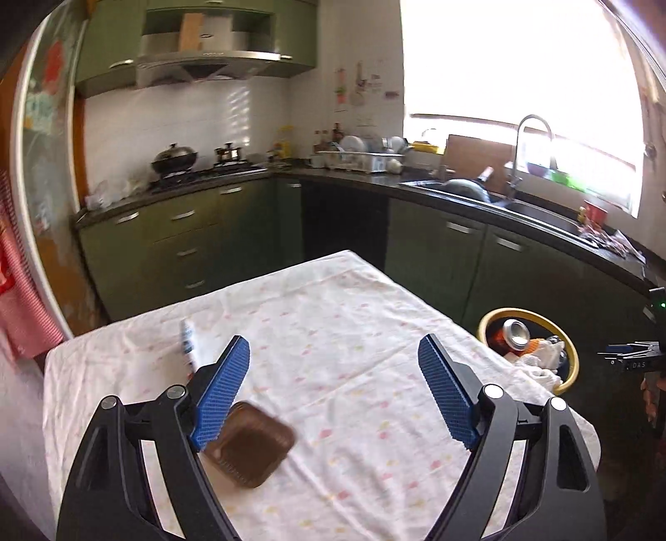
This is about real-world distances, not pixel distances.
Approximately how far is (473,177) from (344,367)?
3.899ft

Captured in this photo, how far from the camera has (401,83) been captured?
3.944ft

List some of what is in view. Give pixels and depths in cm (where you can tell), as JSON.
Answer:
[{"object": "brown plastic tray", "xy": [250, 445], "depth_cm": 18.4}, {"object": "sink", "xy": [520, 204], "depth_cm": 86.1}, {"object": "wok", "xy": [175, 160], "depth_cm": 120.2}, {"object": "glass door", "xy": [38, 167]}, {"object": "cloth-covered table", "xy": [354, 333], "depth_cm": 33.9}]

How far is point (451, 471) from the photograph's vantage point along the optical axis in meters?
0.162

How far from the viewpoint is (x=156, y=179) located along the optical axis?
1408 millimetres

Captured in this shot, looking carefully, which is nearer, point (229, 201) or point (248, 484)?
point (248, 484)

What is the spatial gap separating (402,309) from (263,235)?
1404 mm

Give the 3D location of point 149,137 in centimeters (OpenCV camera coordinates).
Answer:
(-125.8, -95.0, 125.5)

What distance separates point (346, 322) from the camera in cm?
36.0

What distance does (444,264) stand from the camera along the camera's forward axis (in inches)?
33.96

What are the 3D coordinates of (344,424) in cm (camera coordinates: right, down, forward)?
(1.3, 14.6, 22.0)

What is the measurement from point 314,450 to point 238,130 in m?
2.097

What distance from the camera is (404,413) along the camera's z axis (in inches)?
8.93

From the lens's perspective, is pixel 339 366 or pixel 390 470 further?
pixel 339 366

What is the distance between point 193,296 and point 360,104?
1680 millimetres

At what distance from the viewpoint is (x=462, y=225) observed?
29.82 inches

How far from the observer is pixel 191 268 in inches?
54.18
